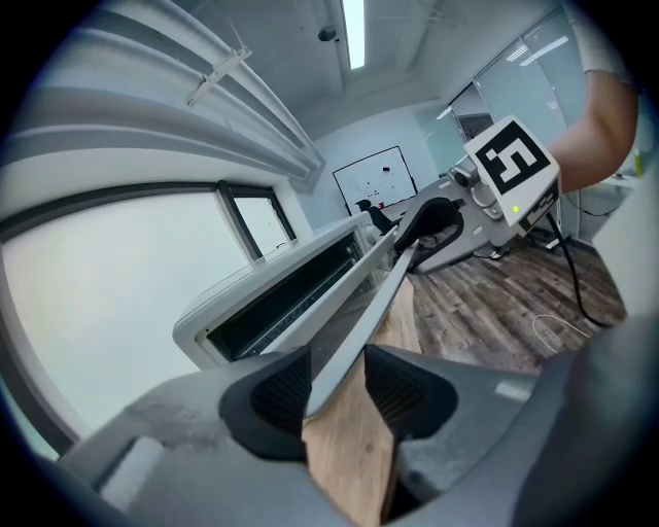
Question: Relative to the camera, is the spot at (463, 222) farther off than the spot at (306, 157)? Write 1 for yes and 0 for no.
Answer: 0

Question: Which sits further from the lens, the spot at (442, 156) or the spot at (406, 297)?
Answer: the spot at (442, 156)

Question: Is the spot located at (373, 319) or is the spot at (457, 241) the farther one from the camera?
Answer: the spot at (457, 241)

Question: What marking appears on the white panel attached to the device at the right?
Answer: The panel bears a black square marker with a white blocky pattern inside it.

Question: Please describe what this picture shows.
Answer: A wide-angle view from a gripper shows a long pale strip between its dark fingers, with a white unit with an opening, a second device bearing a square marker, a person's arm, and a room with a whiteboard and glass partitions beyond.

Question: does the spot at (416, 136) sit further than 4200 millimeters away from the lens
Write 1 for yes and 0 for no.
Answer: 0

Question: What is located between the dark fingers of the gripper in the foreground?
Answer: A long, flat, pale grey strip

